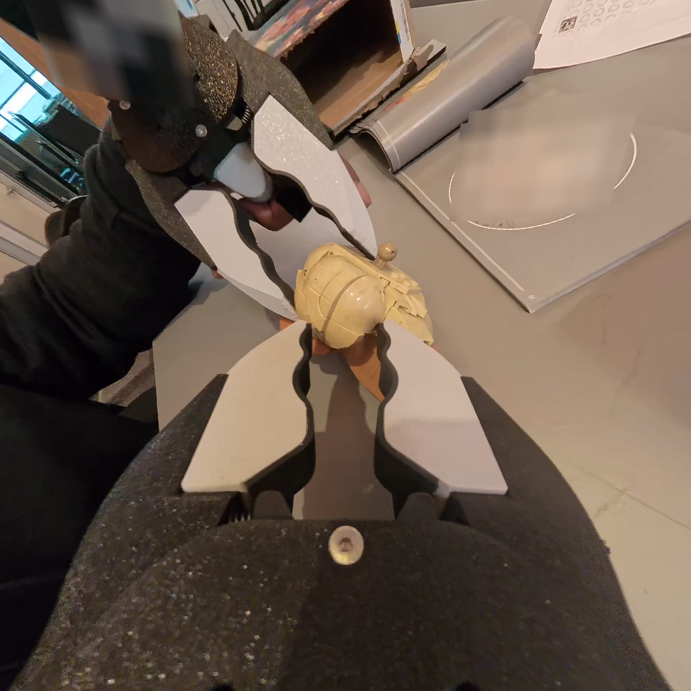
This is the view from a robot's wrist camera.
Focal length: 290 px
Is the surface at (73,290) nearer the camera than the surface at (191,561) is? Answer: No
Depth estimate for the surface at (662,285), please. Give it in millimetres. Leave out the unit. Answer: 142
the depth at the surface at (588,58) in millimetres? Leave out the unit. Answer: 226
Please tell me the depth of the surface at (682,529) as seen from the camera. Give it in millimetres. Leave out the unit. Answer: 106
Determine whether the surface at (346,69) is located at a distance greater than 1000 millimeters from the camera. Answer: No
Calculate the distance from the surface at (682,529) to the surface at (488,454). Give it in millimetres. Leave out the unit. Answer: 105
